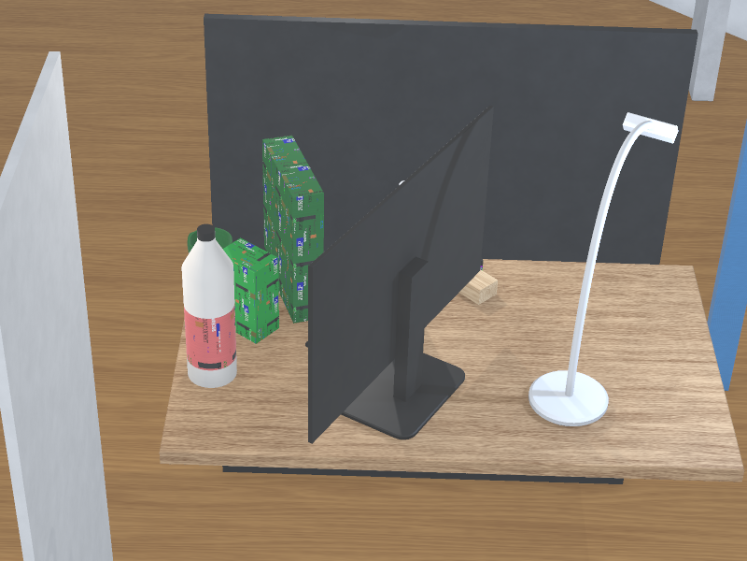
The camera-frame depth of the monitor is 2.6 meters.
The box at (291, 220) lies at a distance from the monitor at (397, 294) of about 0.3 meters.
